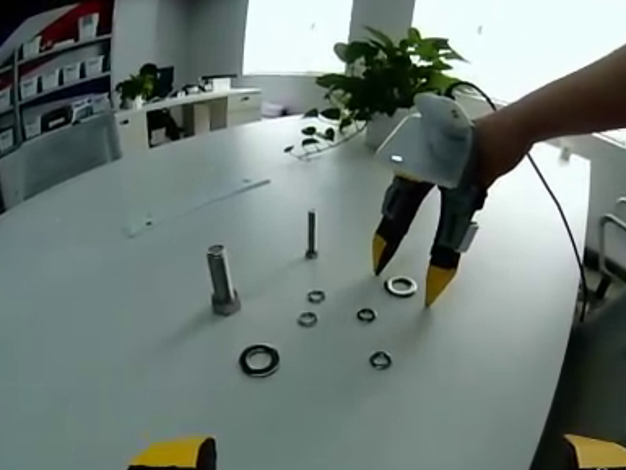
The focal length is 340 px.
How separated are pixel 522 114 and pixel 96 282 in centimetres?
51.0

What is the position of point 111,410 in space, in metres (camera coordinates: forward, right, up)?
(0.219, -0.172, -0.129)

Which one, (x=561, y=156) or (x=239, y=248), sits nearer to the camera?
(x=239, y=248)

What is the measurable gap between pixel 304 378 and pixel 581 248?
522mm

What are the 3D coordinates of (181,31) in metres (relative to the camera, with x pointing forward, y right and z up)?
(4.131, -2.017, 2.985)

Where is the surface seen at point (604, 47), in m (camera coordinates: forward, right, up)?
(1.482, 1.852, 1.444)

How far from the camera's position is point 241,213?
533 millimetres

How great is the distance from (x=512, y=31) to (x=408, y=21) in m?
0.87

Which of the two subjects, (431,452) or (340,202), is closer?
(431,452)

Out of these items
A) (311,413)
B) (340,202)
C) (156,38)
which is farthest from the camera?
(156,38)

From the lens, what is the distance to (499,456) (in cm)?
17.7

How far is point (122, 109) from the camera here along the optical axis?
8.524 ft

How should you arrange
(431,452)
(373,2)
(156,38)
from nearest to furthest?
(431,452) → (373,2) → (156,38)

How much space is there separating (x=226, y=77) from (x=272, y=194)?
3.61 metres

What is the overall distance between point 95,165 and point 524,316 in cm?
122.0

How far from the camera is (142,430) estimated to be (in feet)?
0.68

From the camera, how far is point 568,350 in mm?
278

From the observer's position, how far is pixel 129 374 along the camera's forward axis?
253mm

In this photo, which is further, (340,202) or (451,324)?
(340,202)

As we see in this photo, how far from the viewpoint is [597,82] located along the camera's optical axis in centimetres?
21.3

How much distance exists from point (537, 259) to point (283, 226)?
37.2 centimetres

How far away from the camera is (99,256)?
17.07 inches

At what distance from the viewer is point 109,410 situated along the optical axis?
0.715ft
